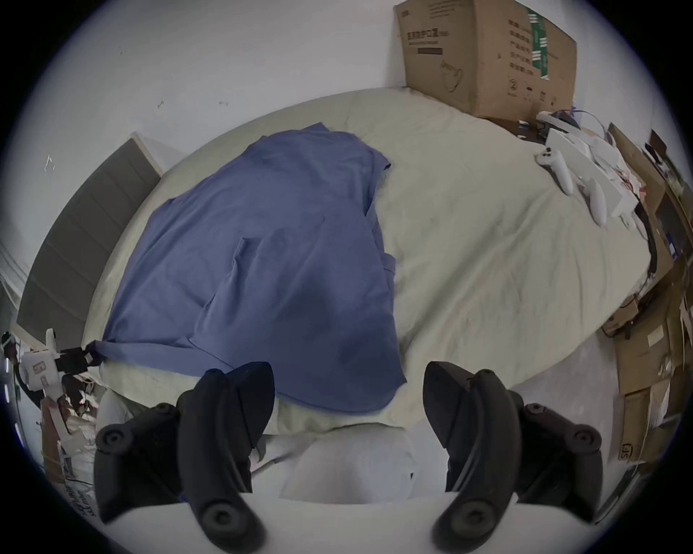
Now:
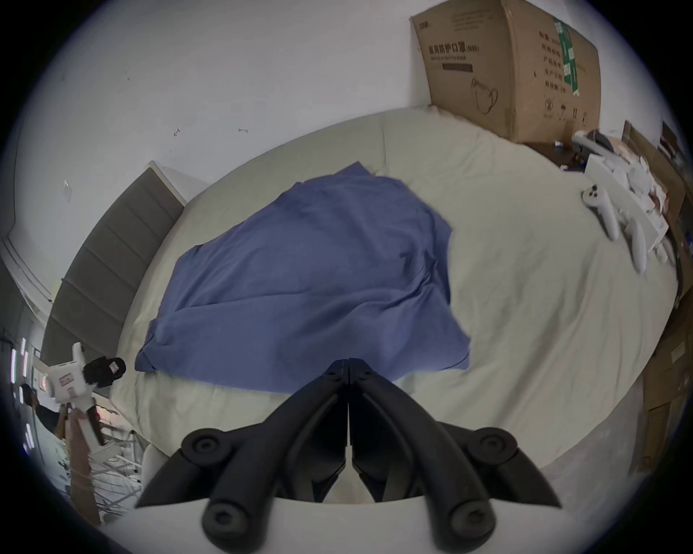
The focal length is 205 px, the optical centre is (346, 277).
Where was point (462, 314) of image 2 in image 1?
[390, 219]
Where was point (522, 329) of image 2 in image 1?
[453, 234]
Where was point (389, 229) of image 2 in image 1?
[335, 166]
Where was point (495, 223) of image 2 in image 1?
[434, 162]
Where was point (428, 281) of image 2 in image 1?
[362, 198]
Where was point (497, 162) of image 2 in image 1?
[451, 126]
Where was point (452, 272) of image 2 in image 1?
[384, 191]
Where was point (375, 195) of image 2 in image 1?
[329, 143]
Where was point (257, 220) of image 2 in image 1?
[225, 170]
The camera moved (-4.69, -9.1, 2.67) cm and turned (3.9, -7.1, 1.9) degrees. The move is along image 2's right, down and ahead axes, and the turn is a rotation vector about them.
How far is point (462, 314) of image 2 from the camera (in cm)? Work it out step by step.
In image 1: (390, 219)
Lens distortion: too large to triangulate
Estimated depth ≈ 19.2 cm
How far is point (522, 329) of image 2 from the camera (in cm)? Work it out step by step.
In image 1: (453, 234)
Lens distortion: too large to triangulate
Estimated depth ≈ 15.9 cm
